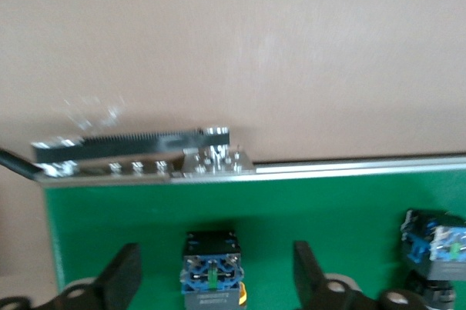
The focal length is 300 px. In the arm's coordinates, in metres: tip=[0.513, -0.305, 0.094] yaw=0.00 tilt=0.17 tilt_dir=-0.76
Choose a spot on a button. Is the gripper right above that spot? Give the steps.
Button: pixel (212, 271)
Spot straight below the gripper: (214, 223)
Gap right in the picture ~ -0.003 m
Gap up in the picture ~ -0.018 m
Picture right, in the arm's axes = (cos(yaw), sin(yaw)) = (cos(0.00), sin(0.00)) = (1.000, 0.000)
Picture up, in the arm's axes = (-sin(yaw), cos(yaw)) = (0.000, 1.000)
Move = gap right * picture right + gap up * picture up = -0.003 * (1.000, 0.000) + (-0.018) * (0.000, 1.000) = (-0.003, -0.018) m
Target = tip + move = (0.513, -0.305) + (-0.003, -0.018) = (0.510, -0.323) m
Length of the move = sqrt((-0.003)**2 + (-0.018)**2) = 0.018 m
Lined up (within 0.02 m)? 0.018 < 0.02, so yes
